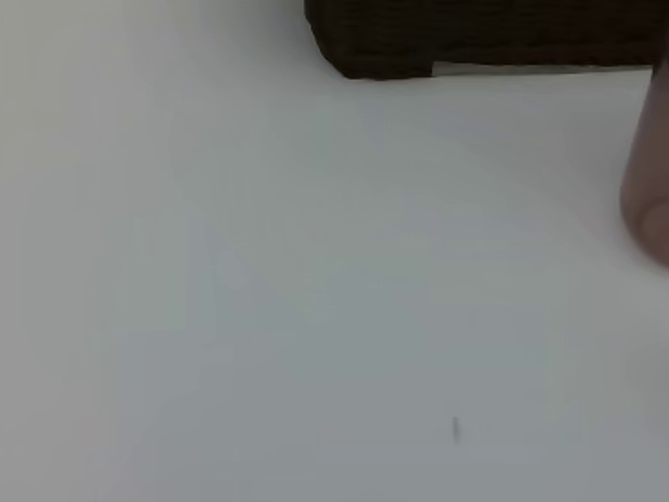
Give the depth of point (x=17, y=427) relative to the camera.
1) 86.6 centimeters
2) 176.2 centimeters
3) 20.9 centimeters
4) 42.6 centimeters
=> 4) 42.6 centimeters
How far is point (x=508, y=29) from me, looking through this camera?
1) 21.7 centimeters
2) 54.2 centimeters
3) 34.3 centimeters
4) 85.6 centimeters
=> 2) 54.2 centimeters
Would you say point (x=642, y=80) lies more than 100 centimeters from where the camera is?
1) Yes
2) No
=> 2) No
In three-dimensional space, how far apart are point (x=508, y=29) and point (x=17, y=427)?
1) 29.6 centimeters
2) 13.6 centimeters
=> 1) 29.6 centimeters
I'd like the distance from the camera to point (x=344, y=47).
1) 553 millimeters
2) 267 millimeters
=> 1) 553 millimeters
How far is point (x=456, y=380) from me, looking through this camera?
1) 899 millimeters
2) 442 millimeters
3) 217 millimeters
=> 2) 442 millimeters
